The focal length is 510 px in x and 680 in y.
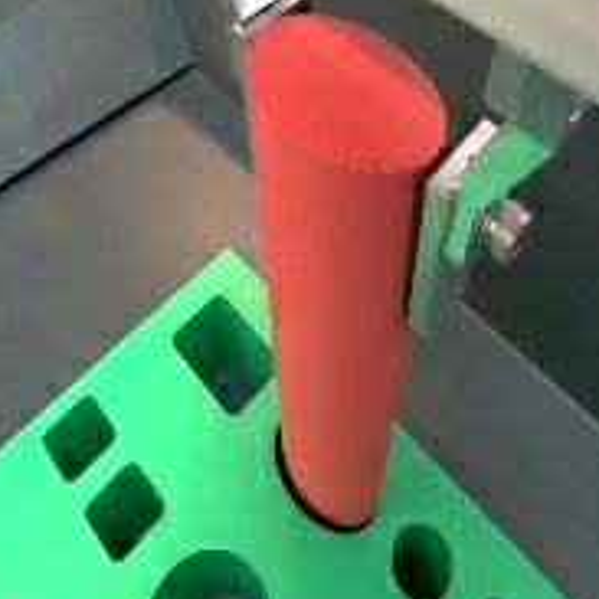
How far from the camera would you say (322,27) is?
0.133 meters

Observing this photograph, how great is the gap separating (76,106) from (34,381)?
19.4cm

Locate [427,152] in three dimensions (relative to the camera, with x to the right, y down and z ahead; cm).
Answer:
(2.8, -2.4, 11.1)

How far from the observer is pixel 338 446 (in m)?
0.168

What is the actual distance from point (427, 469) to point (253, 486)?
0.080m

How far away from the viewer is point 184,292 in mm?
287

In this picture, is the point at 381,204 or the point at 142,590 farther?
the point at 142,590

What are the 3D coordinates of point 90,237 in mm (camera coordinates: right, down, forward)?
(-151, -33, 378)

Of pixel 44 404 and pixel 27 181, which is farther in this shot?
pixel 27 181

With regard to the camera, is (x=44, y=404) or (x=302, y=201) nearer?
(x=302, y=201)

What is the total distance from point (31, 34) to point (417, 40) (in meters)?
0.307

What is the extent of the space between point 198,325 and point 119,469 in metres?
0.074

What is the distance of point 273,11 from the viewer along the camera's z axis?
137mm

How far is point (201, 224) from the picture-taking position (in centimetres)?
38.3

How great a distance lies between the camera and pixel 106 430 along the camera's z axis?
0.270m

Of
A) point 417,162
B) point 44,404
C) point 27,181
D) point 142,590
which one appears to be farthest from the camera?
point 27,181

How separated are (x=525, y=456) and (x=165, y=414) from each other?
20.2 centimetres

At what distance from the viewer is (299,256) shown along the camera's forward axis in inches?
5.01

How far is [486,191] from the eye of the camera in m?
0.104

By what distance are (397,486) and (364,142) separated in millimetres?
151

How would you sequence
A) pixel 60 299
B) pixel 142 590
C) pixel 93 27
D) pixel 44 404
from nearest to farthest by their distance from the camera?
pixel 142 590
pixel 44 404
pixel 60 299
pixel 93 27

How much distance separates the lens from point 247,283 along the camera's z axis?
289mm

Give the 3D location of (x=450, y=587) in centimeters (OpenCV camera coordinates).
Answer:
(6.3, 9.0, 20.6)
